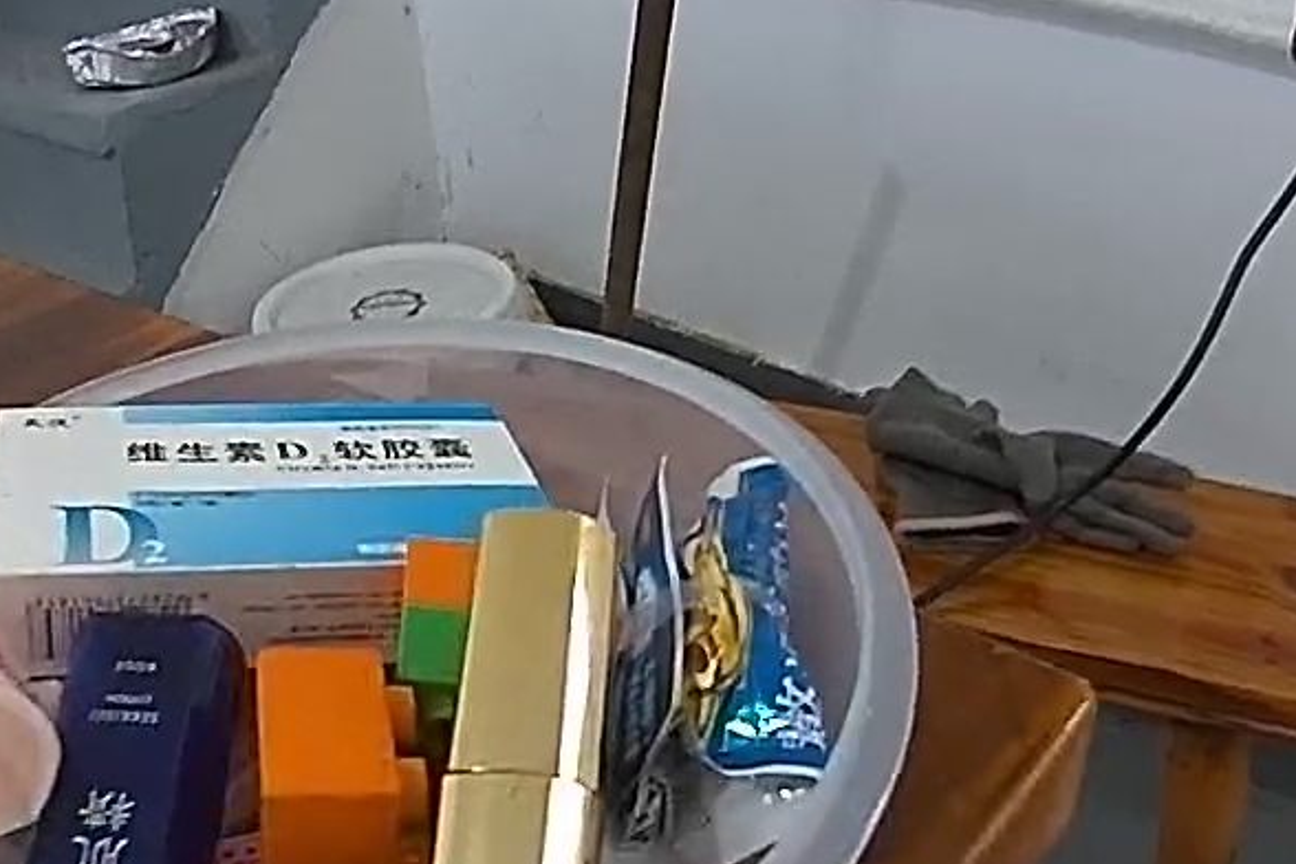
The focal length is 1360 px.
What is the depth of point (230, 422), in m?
0.279
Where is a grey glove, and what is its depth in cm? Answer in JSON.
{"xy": [1026, 457], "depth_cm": 76.9}
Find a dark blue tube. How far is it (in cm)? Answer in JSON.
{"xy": [120, 821], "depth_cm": 19.1}
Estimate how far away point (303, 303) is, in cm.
149.2
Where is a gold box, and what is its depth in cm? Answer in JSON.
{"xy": [519, 779], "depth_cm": 18.1}
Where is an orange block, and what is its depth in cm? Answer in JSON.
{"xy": [329, 768], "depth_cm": 18.6}
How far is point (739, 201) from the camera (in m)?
1.310
